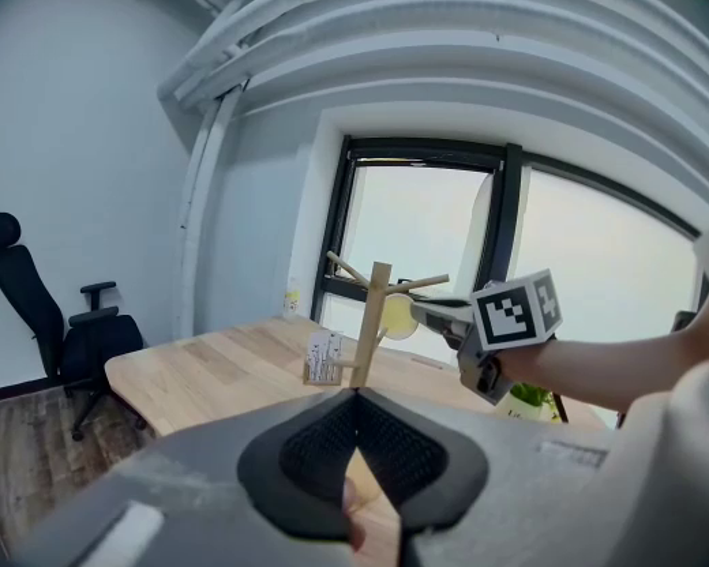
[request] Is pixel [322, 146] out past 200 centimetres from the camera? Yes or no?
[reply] no
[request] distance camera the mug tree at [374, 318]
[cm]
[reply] 23.0 centimetres
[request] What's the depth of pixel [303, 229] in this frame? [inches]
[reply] 38.4 inches
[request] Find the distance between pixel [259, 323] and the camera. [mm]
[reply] 797 millimetres
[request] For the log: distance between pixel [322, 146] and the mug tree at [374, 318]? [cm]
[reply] 104.2 centimetres
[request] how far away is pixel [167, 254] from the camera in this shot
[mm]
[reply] 1172 millimetres
